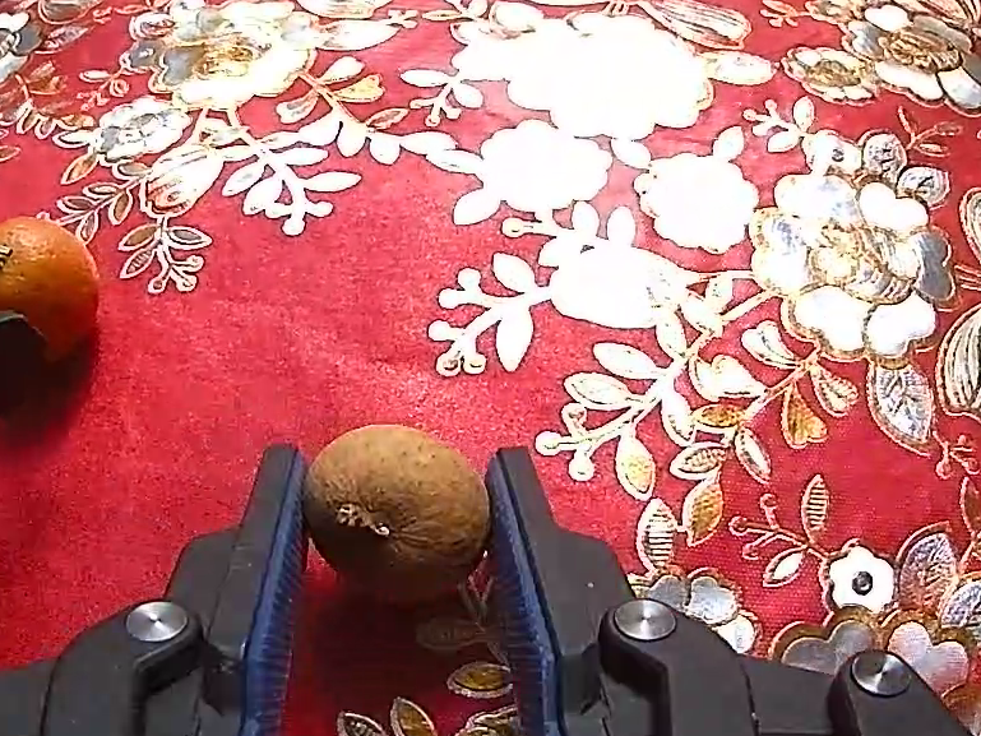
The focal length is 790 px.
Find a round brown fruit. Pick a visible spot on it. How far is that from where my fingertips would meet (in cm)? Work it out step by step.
Where the fingertips would meet: pixel (388, 491), depth ≈ 12.9 cm
Round brown fruit: pixel (392, 504), depth ≈ 10.6 cm
Forward = object depth - fingertip depth = 10.6 - 12.9 = -2.3 cm
Right of the fingertips ≈ 0.0 cm
Down from the fingertips ≈ -0.5 cm
Straight-line distance = √(forward² + right² + down²) = √((-2.3)² + 0.0² + (-0.5)²) = 2.4 cm
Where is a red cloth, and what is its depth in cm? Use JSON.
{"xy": [782, 193], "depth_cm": 16.3}
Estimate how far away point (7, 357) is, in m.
0.133
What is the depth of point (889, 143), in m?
0.167
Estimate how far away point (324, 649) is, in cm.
12.0
